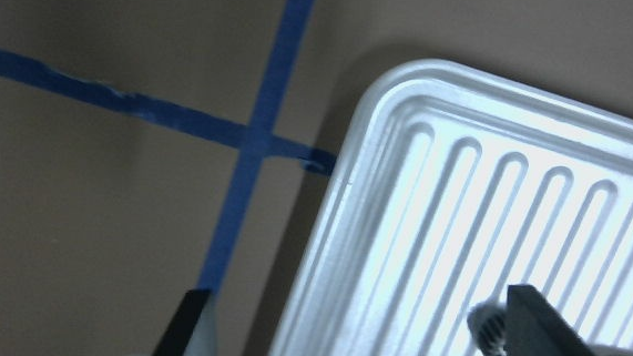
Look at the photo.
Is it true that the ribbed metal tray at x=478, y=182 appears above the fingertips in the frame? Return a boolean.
true
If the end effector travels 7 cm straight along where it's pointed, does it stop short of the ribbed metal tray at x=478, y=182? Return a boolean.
false
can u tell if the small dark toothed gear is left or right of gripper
right
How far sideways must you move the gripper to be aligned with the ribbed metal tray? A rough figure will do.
5 cm to the right
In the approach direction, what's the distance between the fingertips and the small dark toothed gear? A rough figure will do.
approx. 6 cm
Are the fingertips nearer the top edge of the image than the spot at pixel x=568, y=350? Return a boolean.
true
